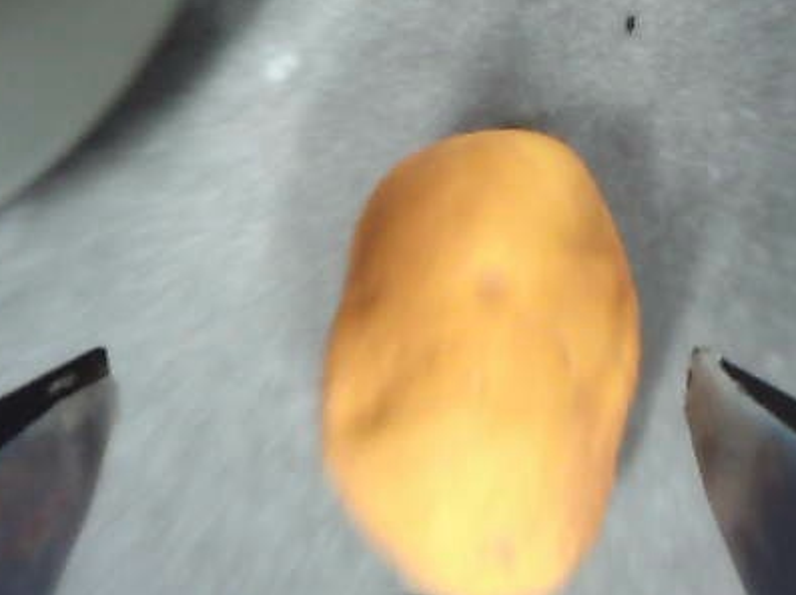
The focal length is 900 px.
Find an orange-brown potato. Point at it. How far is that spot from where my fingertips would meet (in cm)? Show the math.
Where the fingertips would meet: pixel (402, 371), depth ≈ 13.4 cm
Orange-brown potato: pixel (488, 331), depth ≈ 14.7 cm
Forward = object depth - fingertip depth = 14.7 - 13.4 = 1.3 cm
Right of the fingertips ≈ 1.4 cm
Down from the fingertips ≈ -0.4 cm
Straight-line distance = √(forward² + right² + down²) = √(1.3² + 1.4² + (-0.4)²) = 2.0 cm
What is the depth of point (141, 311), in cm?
23.0
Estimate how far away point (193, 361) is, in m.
0.23
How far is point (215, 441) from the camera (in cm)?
22.4
